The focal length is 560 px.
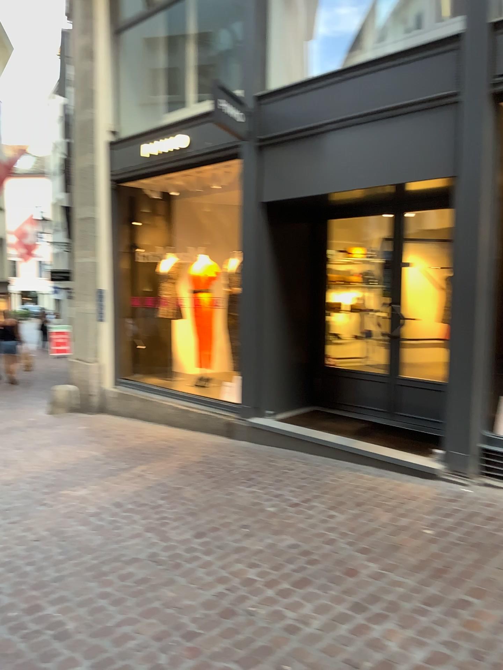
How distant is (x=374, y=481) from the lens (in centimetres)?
420

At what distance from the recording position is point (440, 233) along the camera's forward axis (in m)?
4.18

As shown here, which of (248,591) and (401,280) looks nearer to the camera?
(248,591)

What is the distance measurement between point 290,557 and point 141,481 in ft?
5.85

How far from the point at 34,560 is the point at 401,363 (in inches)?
120

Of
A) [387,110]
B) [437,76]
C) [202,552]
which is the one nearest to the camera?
[202,552]

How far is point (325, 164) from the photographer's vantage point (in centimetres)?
497

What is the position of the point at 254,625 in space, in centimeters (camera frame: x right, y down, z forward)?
(2, 131, 244)

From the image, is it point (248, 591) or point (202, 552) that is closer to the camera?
point (248, 591)

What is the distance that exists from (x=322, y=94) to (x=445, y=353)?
2505 millimetres

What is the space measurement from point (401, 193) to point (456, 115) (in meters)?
0.69

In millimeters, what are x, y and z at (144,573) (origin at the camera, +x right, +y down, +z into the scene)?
(-561, 1298, 2947)

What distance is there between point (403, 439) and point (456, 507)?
46.0 inches

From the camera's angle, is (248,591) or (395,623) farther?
(248,591)

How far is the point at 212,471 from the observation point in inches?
183

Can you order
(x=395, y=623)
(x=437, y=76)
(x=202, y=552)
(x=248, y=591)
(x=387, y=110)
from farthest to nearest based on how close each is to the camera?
(x=387, y=110)
(x=437, y=76)
(x=202, y=552)
(x=248, y=591)
(x=395, y=623)

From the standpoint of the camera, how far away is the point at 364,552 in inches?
120

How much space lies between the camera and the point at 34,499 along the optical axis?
414 centimetres

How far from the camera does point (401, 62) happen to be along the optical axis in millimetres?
4371

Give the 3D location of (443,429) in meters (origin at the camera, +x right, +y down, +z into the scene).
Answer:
(1.48, 0.78, 4.28)

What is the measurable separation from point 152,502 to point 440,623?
2216 mm

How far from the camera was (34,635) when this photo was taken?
241cm

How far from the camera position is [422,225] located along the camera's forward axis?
4.33 metres
